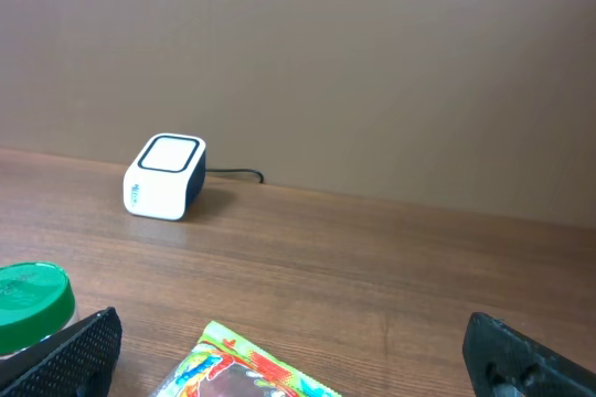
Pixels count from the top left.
one word, left or right: which side of the jar at (12, 308) is the colourful candy bag at (227, 368) on in the picture? Right.
In image coordinates, must the jar at (12, 308) move up or down to reach the colourful candy bag at (227, 368)? Down.
If the gripper were moved 14 cm forward, would its fingertips pass beyond the colourful candy bag at (227, 368)? Return a boolean. True
